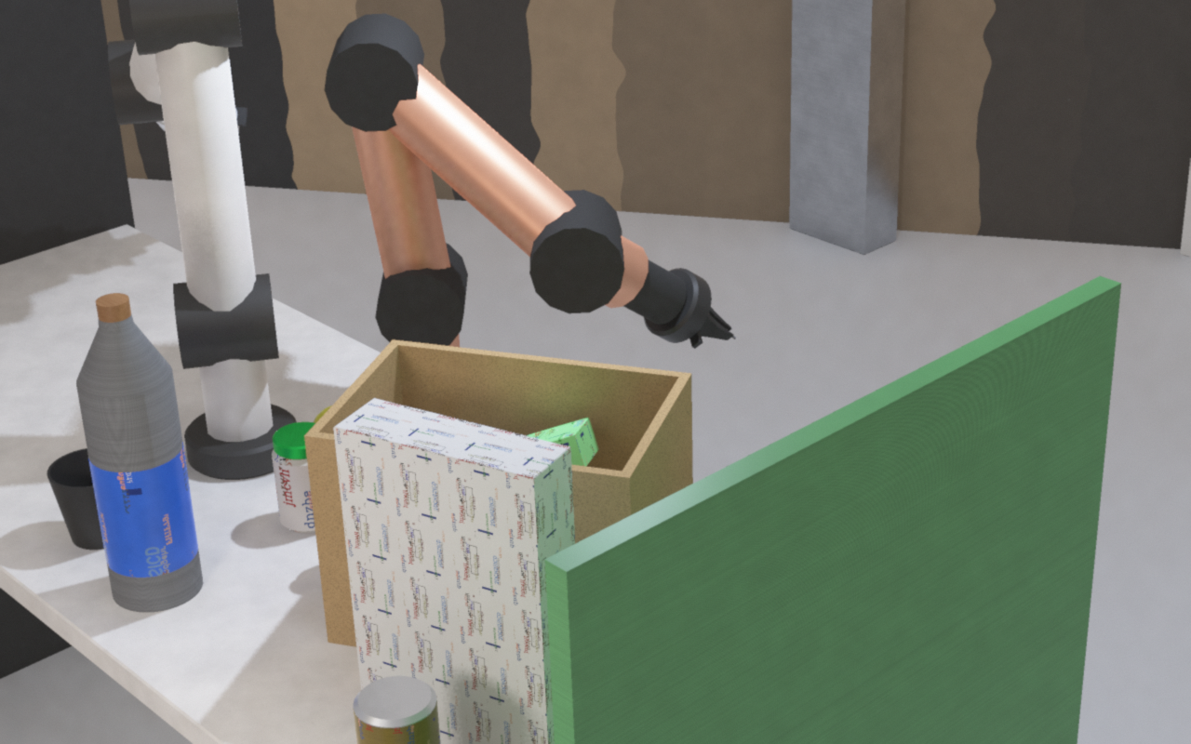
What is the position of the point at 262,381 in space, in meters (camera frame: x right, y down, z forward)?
(-0.358, 0.010, 2.110)

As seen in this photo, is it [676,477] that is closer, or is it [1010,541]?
[1010,541]

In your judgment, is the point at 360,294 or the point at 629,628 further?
the point at 360,294

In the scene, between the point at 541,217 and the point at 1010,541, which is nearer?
the point at 1010,541

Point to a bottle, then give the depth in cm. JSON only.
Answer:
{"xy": [138, 465], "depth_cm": 181.6}

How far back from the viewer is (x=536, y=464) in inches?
59.64

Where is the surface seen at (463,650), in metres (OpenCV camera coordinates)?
(-0.108, 0.229, 1.613)

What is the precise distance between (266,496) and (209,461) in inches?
3.08

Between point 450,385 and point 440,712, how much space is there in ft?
1.19

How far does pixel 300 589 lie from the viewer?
1.92 meters

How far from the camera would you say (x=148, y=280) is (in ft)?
8.52

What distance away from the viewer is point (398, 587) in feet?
5.32

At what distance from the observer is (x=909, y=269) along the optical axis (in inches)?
160.42

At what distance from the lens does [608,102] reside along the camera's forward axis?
14.106 ft

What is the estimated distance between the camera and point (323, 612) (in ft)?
6.16

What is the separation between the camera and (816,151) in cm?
414.5

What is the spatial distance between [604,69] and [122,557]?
2.59 meters

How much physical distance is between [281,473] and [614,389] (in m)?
0.37
